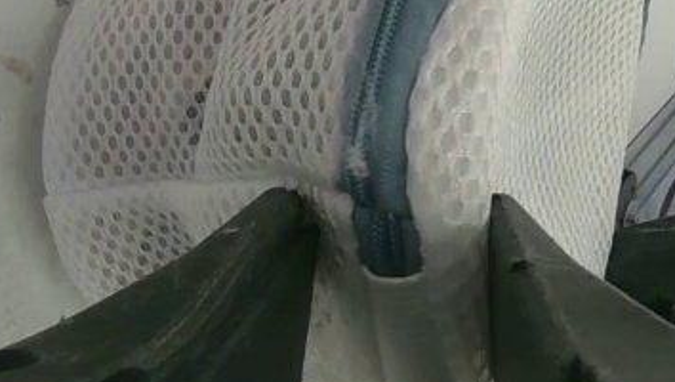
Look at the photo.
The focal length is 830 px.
sensor-to-spot at pixel [658, 67] distance - 0.64 meters
sensor-to-spot at pixel [357, 209] distance - 0.13 meters
sensor-to-spot at pixel [124, 163] distance - 0.18 meters
sensor-to-spot at pixel [645, 339] distance - 0.08 meters
sensor-to-spot at pixel [468, 283] distance - 0.13 meters
sensor-to-spot at pixel [92, 245] distance - 0.20 meters
the spot at pixel [161, 310] range from camera - 0.09 meters
Euclidean distance the spot at pixel [468, 283] to the spot at pixel [658, 67] - 0.57 meters
